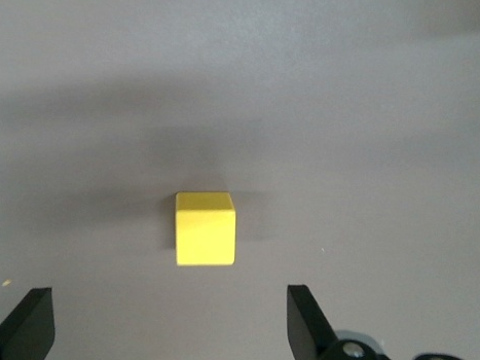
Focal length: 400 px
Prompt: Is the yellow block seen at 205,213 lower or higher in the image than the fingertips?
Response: higher

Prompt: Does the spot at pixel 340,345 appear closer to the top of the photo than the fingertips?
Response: no

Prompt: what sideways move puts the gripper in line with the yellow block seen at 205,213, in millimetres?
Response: 19 mm right

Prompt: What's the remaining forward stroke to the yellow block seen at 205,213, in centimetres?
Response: 16.1 cm

